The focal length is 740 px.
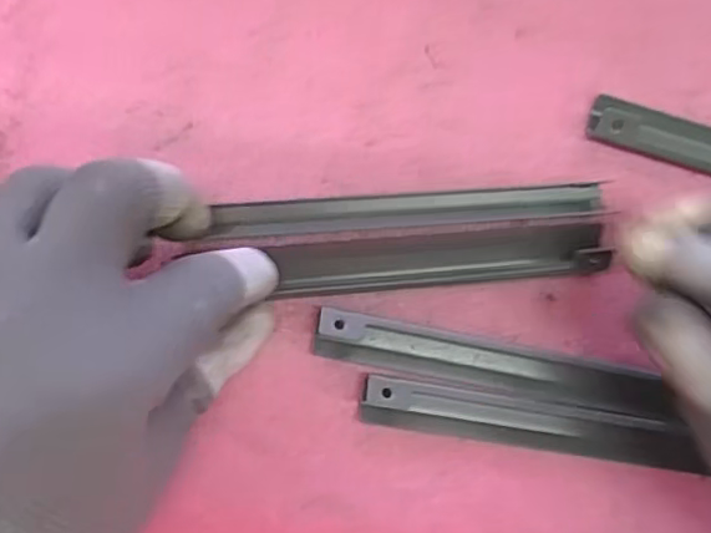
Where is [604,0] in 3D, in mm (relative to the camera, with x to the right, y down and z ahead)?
(90, -96, 266)

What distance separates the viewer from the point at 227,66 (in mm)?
244

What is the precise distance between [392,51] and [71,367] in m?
0.15

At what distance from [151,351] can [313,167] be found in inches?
3.71

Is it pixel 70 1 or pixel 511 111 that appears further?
pixel 511 111

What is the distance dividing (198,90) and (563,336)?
0.15 metres

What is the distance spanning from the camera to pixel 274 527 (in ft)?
0.80

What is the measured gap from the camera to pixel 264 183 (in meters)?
0.25

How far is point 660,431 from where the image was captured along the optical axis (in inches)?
10.01

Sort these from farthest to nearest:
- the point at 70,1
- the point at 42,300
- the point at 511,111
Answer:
the point at 511,111, the point at 70,1, the point at 42,300

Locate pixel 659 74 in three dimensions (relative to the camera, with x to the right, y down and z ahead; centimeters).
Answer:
(11.1, -7.0, 27.1)

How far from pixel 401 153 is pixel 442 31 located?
45 mm

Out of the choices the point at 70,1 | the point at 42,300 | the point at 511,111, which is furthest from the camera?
the point at 511,111

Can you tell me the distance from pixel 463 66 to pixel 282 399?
13.0 centimetres

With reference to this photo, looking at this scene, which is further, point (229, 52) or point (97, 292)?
point (229, 52)

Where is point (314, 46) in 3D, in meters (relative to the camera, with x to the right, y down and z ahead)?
(-0.014, -0.074, 0.249)

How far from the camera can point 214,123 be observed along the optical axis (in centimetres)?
24.3

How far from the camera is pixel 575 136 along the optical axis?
0.866 feet

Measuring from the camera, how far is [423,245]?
10.01 inches

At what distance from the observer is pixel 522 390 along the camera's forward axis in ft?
0.85

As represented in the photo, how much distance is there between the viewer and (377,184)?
0.25 metres

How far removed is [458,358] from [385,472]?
1.83 inches
